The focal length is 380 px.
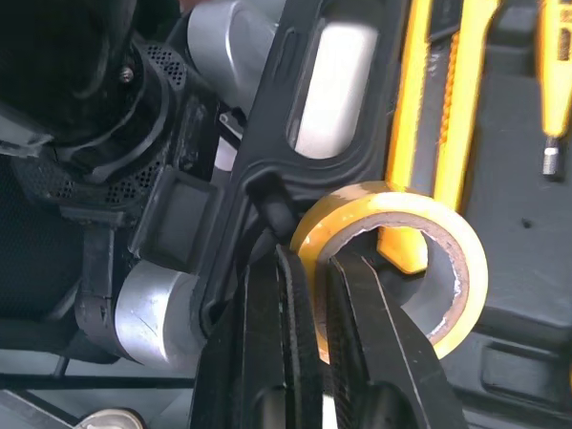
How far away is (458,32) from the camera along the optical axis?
15.3cm

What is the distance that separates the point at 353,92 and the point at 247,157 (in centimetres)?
6.1

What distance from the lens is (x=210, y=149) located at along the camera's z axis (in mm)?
281

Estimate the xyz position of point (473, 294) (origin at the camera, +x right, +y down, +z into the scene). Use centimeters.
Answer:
(4.6, 2.0, 9.2)

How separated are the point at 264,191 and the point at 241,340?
0.271ft

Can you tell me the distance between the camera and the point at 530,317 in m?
0.124

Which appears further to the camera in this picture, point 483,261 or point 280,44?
point 280,44

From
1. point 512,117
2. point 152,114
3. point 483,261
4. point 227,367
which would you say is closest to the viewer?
point 227,367

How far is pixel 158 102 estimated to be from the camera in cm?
23.0

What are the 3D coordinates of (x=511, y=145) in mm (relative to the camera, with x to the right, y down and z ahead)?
(82, -25, 138)

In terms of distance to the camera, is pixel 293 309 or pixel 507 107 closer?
pixel 293 309

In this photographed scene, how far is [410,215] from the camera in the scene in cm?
8.8

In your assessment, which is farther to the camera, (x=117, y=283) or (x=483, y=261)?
(x=117, y=283)

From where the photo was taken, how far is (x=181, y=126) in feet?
0.815

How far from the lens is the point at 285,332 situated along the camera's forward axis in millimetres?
65

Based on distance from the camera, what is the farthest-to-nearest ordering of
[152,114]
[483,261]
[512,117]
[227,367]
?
[152,114]
[512,117]
[483,261]
[227,367]

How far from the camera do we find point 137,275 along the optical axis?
261 millimetres

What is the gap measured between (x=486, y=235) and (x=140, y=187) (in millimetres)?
195

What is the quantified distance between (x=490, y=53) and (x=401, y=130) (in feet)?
0.167

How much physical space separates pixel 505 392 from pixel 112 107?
0.213m

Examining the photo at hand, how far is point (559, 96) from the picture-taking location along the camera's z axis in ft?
0.465

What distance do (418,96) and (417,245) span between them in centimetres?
6.0

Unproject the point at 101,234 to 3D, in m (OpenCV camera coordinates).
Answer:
(-0.131, 0.014, 0.263)
